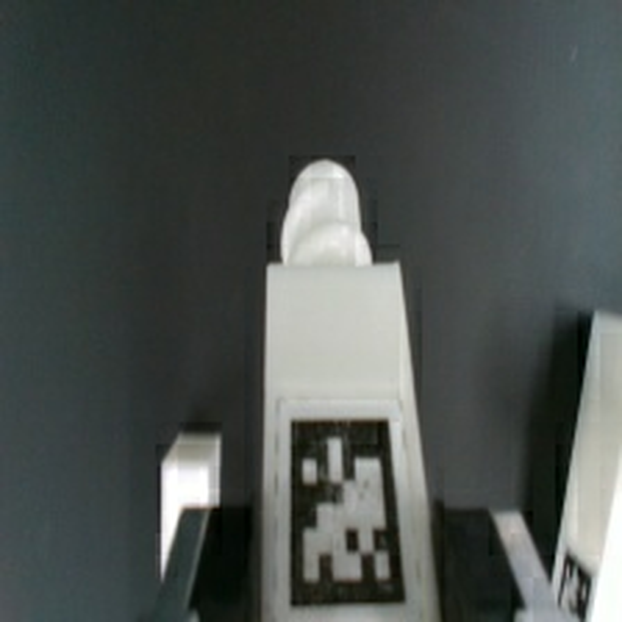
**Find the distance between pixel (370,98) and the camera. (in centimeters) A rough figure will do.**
around 22 centimeters

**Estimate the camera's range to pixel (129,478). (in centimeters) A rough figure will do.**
around 22 centimeters

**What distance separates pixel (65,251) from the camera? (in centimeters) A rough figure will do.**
around 22 centimeters

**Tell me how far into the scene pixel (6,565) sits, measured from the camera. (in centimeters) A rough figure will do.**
around 22 centimeters

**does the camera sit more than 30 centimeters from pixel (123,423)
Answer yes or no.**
no

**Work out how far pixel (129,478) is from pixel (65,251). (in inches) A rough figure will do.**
around 3 inches

